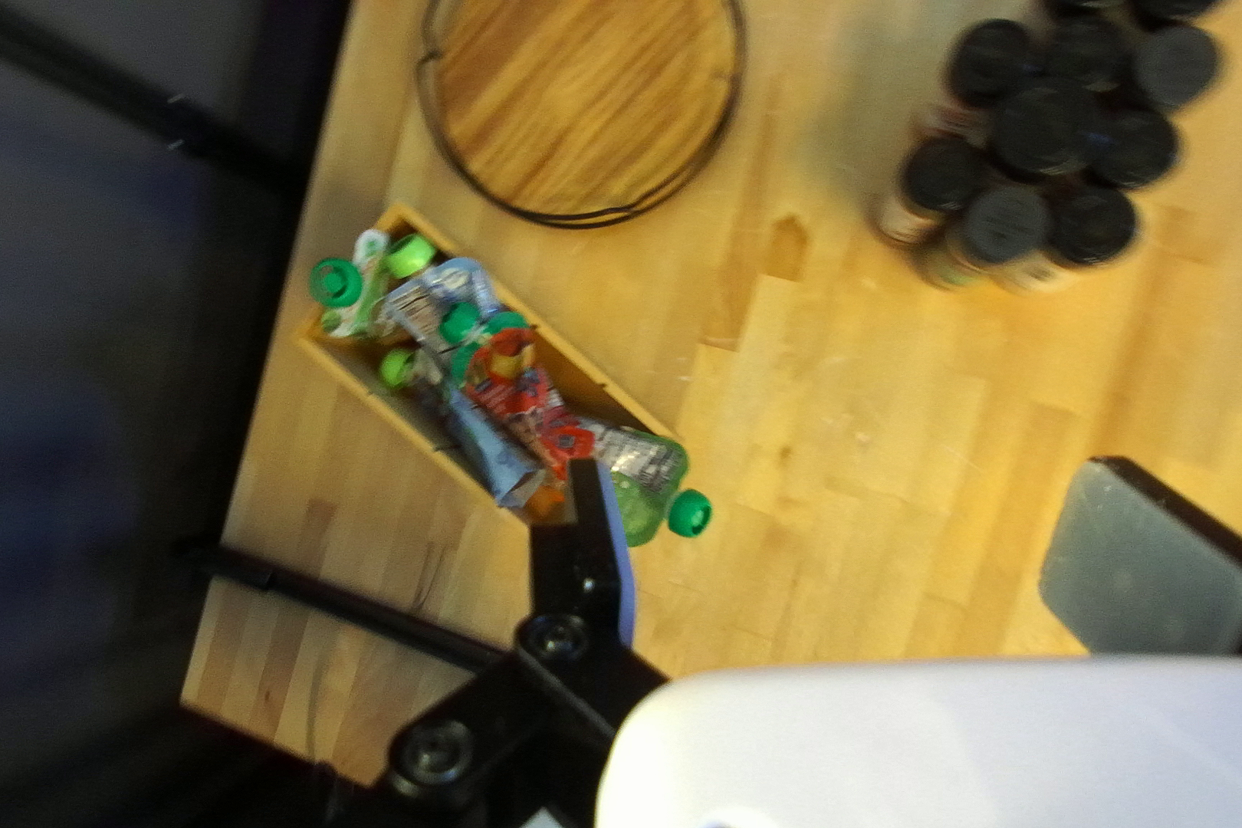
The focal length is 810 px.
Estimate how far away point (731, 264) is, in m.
0.615
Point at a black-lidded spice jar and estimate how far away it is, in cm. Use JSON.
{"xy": [944, 168], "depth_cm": 48.1}
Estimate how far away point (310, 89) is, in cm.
94.6
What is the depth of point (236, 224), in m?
0.878
